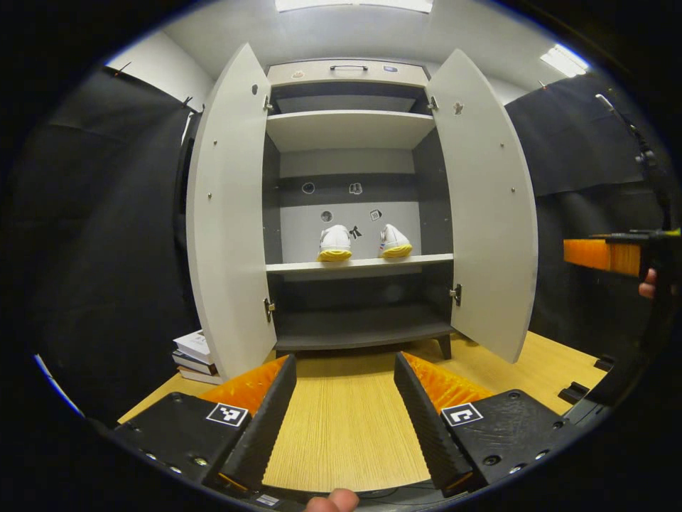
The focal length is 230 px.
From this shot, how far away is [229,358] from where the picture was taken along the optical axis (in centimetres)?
26.8

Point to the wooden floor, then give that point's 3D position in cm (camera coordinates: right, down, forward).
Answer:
[347, 419], at (0.8, 35.9, 33.1)

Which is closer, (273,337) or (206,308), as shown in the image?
(206,308)

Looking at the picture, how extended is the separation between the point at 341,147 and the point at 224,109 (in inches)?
19.39

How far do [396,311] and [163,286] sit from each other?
88.2 cm

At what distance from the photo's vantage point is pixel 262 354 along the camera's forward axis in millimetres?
387

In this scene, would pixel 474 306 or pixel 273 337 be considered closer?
pixel 474 306

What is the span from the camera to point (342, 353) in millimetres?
613

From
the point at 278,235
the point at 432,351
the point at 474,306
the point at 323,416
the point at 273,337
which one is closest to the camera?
the point at 323,416

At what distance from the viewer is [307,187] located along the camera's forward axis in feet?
2.345

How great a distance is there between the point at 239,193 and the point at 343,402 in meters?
0.512

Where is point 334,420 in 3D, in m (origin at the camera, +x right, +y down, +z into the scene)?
(-0.017, 0.362, 0.331)

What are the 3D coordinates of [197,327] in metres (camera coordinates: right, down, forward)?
(-0.660, 0.364, 0.843)

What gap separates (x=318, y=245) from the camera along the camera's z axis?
0.740m

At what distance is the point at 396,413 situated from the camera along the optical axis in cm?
33.5

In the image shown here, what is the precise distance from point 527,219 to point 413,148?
0.550 m

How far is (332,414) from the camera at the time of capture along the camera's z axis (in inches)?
13.77

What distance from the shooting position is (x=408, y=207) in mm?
726
